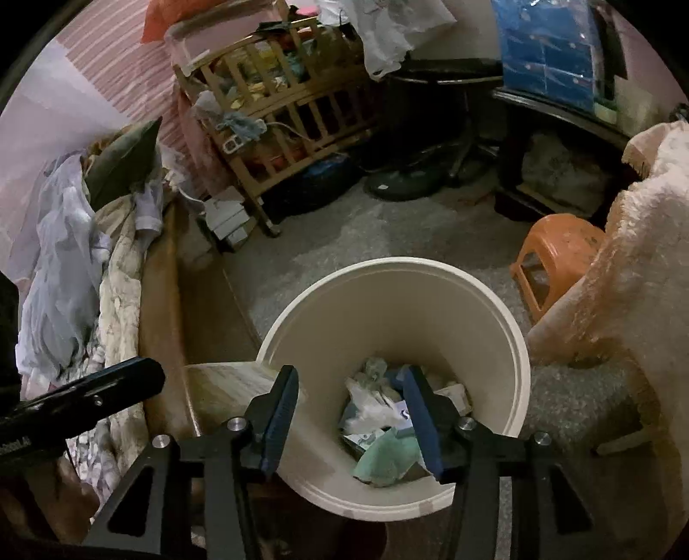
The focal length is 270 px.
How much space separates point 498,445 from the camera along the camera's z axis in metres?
0.065

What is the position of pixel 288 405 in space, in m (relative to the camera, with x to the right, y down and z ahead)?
(-0.023, 0.040, 0.099)

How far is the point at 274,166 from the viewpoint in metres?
0.917

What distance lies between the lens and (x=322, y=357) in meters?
0.354

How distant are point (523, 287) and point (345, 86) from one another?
0.980 m

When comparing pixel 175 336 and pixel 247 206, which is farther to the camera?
pixel 247 206

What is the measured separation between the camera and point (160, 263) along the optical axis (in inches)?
13.26

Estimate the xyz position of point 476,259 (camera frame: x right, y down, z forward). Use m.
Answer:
(0.379, -0.134, 0.703)

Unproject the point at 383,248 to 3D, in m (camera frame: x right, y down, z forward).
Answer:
(0.121, -0.185, 0.841)

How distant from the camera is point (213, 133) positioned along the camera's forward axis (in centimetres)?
71.2

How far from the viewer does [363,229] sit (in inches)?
36.49

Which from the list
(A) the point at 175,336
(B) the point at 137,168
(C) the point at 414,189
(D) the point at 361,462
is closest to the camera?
(A) the point at 175,336

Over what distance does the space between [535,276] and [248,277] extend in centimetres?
95.6

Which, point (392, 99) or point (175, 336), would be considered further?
point (392, 99)

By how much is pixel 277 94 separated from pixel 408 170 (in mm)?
619

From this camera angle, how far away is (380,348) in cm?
40.7

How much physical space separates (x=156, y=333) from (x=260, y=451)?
24.7 cm

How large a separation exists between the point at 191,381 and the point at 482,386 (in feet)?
1.075

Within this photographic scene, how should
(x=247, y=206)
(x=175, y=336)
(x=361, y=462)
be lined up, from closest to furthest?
(x=175, y=336), (x=361, y=462), (x=247, y=206)

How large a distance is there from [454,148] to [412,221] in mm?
489

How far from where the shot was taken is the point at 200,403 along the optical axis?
17.9cm

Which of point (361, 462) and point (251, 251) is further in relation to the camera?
point (251, 251)

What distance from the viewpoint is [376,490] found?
9.14 inches
